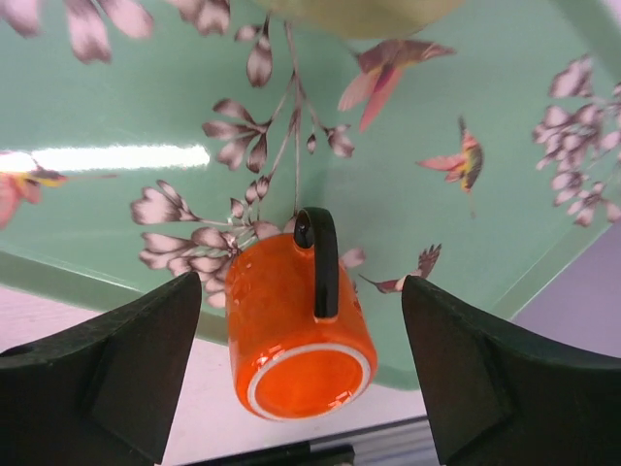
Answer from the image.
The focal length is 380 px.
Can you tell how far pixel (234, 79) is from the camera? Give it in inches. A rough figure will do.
That's 8in.
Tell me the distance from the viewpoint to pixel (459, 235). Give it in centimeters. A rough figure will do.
It's roughly 29cm from the lens.
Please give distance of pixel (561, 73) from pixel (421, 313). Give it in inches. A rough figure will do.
I get 8in.
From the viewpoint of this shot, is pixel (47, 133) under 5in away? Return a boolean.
false
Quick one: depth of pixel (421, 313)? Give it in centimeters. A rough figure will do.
Estimated at 12cm.
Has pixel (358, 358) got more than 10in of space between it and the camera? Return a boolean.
false
